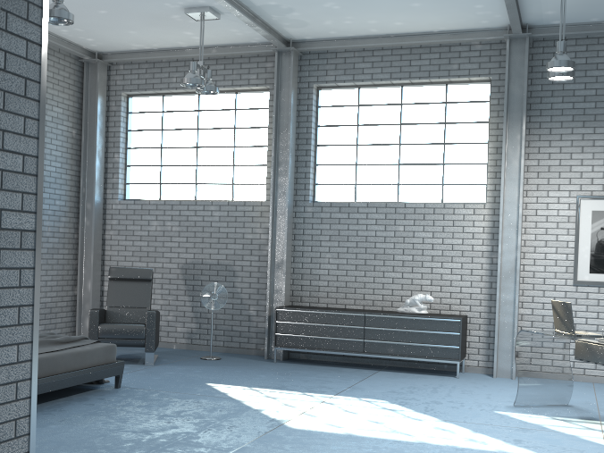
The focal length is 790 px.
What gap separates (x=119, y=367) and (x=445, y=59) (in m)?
5.31

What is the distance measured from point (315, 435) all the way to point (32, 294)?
3.20 m

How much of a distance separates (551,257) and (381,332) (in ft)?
7.00

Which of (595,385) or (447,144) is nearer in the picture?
(595,385)

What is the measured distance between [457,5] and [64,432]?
585 centimetres

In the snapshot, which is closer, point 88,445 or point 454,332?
point 88,445

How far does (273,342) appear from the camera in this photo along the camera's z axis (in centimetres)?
961

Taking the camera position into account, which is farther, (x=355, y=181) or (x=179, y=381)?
(x=355, y=181)

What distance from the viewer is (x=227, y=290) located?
10.4 meters

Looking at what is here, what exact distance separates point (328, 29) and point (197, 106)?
231 cm

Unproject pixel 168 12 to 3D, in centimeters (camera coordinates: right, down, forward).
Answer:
(-151, -240, 904)

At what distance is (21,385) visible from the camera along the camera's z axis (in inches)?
118

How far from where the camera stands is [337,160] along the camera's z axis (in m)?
10.2

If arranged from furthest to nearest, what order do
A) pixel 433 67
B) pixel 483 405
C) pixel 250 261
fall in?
pixel 250 261
pixel 433 67
pixel 483 405

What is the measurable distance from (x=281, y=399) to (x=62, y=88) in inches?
225

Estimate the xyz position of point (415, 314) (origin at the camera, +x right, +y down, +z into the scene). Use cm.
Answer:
(131, 102, 913)

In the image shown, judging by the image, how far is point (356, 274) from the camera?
9.88 m

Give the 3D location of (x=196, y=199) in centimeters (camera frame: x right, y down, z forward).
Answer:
(-145, -36, 1084)

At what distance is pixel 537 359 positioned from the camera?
24.1 feet

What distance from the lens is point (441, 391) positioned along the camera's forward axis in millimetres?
7925

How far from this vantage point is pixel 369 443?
219 inches

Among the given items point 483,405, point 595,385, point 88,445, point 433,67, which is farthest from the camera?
point 433,67

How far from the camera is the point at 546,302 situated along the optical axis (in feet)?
30.0
